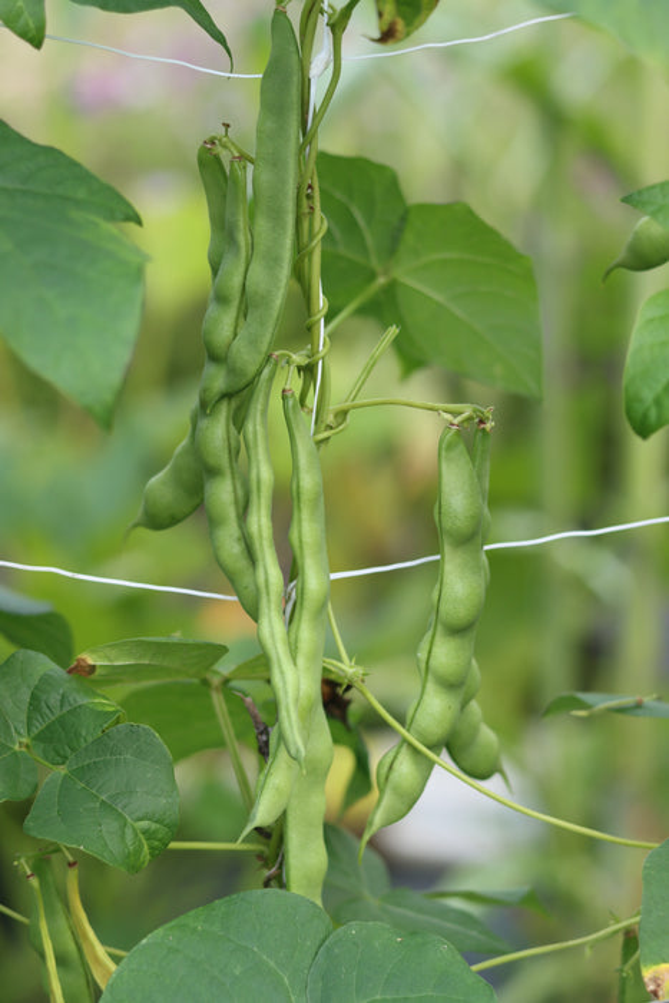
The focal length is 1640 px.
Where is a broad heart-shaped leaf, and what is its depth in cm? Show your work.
Location: (431, 277)
Edge pixels: (320, 174), (540, 374)
Apparent size = sqrt((540 - 320)^2 + (374 - 174)^2) = 297 px
Physical size ≈ 10.9 cm
Depth = focal length * physical size / apparent size = 1640 * 10.9 / 297 = 60.2 cm
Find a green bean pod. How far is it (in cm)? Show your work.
Location: (308, 661)
Edge pixels: (291, 390), (308, 897)
Apparent size = sqrt((308 - 291)^2 + (897 - 390)^2) = 507 px
Physical size ≈ 14.6 cm
Depth = focal length * physical size / apparent size = 1640 * 14.6 / 507 = 47.2 cm
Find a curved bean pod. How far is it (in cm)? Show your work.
Location: (270, 566)
Edge pixels: (267, 363), (298, 761)
Apparent size = sqrt((298 - 267)^2 + (761 - 363)^2) = 399 px
Physical size ≈ 11.5 cm
Depth = focal length * physical size / apparent size = 1640 * 11.5 / 399 = 47.3 cm
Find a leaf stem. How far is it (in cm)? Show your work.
Location: (486, 790)
Edge pixels: (348, 681), (655, 847)
Apparent size = sqrt((655 - 348)^2 + (847 - 681)^2) = 349 px
Physical size ≈ 10.5 cm
Depth = focal length * physical size / apparent size = 1640 * 10.5 / 349 = 49.3 cm
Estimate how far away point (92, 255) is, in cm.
45.0
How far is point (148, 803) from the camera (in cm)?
45.6
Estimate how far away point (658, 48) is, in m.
0.463
